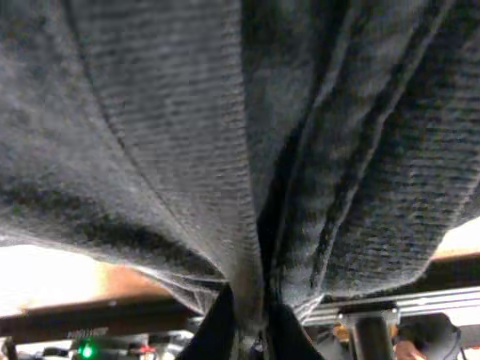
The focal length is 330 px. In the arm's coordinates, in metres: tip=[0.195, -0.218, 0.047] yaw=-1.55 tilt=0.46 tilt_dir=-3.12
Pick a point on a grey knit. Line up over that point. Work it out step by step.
Grey knit: at (183, 130)
Going straight down, the gripper lands at: (252, 148)
Gap right in the image: about -0.014 m
Gap up in the image: about 0.051 m
Image right, in the arm's axes = (cos(yaw), sin(yaw)) = (cos(-1.55), sin(-1.55)) = (0.021, -1.000)
Image up, in the arm's axes = (-sin(yaw), cos(yaw)) = (1.000, 0.021)
Move = gap right * image right + gap up * image up = -0.014 * (0.021, -1.000) + 0.051 * (1.000, 0.021) = (0.051, 0.015) m
Target = tip + move = (0.195, -0.218) + (0.051, 0.015) = (0.246, -0.203) m
Length of the move = sqrt(0.051^2 + 0.015^2) = 0.053 m
Lined up before moving (within 0.02 m)? 0.053 >= 0.02, so no
